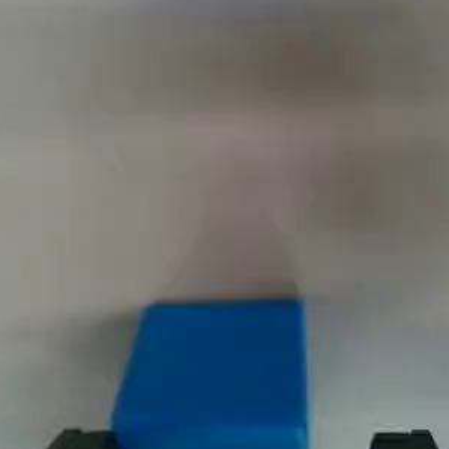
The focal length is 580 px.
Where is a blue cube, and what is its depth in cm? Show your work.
Position in the image: (210, 428)
Opposite edges: (113, 419), (305, 414)
Size in pixels = √((305 - 113)² + (419 - 414)²) = 192 px
Actual size ≈ 4.7 cm
Distance from the camera = focal length × actual size / size in pixels = 580 × 4.7 / 192 = 14.2 cm
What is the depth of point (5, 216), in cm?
16.5
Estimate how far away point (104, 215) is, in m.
0.17
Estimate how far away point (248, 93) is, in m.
0.15
